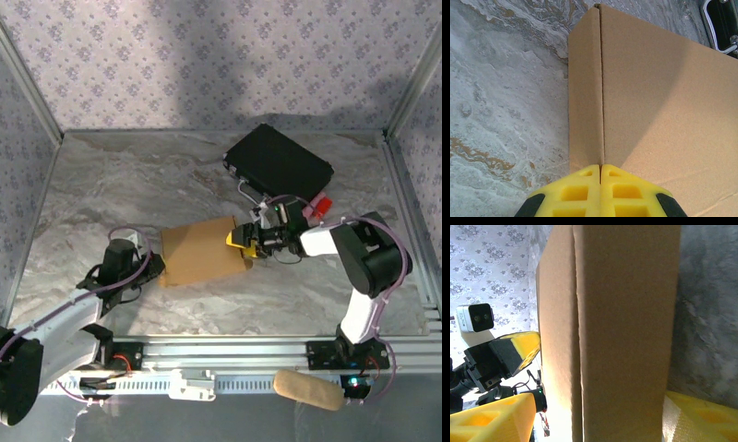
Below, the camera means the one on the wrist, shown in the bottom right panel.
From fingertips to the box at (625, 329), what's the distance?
From the fingertips, the distance to the box at (625, 329) comes to 2.0 in.
